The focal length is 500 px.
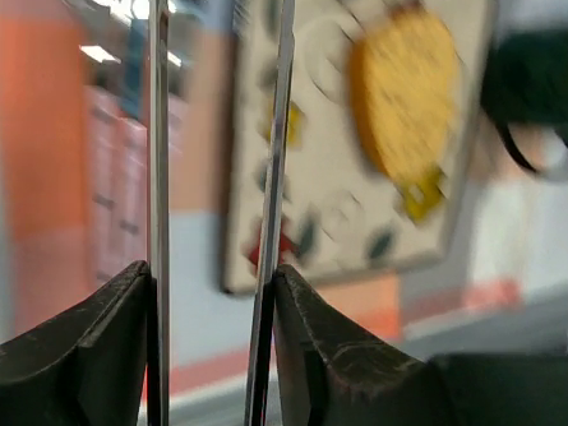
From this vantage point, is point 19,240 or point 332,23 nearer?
point 19,240

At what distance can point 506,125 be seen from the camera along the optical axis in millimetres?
433

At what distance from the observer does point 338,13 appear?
0.313 m

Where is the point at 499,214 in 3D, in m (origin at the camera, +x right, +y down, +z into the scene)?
(0.200, 0.002, 0.489)

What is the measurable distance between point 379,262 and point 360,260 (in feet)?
0.069

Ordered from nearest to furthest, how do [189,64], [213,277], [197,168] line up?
[189,64], [197,168], [213,277]

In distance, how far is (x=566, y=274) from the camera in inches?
23.76

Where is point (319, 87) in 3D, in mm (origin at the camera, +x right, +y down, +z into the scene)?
(22, -80, 323)

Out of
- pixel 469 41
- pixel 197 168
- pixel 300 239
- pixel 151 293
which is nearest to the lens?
pixel 151 293

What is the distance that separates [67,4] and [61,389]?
21.1cm

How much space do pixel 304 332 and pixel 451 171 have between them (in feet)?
1.131

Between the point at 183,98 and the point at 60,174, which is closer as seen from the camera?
the point at 60,174

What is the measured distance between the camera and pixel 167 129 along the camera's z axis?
0.272 metres

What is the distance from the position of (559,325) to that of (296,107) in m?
0.491

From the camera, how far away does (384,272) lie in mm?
419

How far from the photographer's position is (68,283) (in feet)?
0.871

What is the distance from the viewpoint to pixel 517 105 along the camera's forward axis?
1.339 ft

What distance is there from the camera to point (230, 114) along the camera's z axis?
0.941ft

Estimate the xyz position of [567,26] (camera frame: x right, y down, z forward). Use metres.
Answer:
(0.208, -0.138, 0.392)

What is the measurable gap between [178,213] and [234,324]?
96mm

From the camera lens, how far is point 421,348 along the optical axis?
1.584 feet

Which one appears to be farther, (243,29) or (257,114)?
(257,114)

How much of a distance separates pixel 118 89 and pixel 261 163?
97 mm
